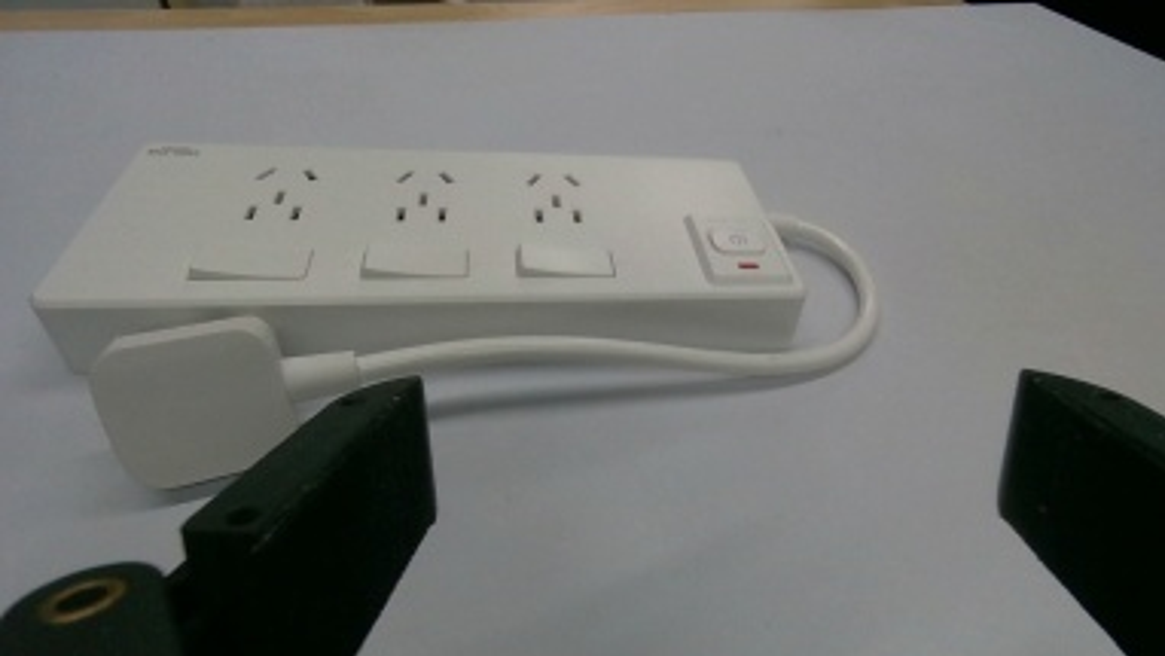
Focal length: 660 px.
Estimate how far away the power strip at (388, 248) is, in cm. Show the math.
Actual size ≈ 21.1 cm
Edge pixels: (58, 259), (777, 237)
Size in the image = sqrt((777 - 58)^2 + (259 - 237)^2) = 719 px
Depth = focal length * actual size / size in the image = 660 * 21.1 / 719 = 19.4 cm
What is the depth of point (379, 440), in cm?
8.4
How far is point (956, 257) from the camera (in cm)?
28.5
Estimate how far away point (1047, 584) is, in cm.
17.4
